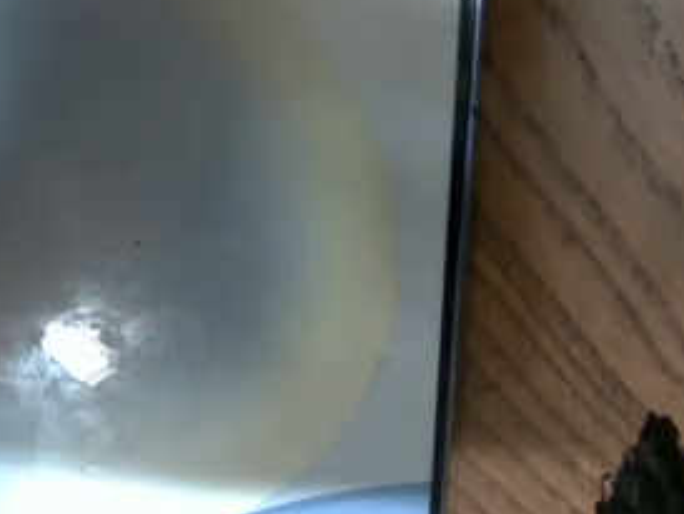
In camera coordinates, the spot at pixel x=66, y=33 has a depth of 0.085m.
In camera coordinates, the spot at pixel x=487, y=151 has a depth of 0.103m.
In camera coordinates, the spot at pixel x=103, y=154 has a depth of 0.092m.
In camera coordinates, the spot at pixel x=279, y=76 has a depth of 0.089m.
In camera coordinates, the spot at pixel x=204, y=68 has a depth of 0.088m.
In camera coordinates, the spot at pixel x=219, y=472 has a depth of 0.115m.
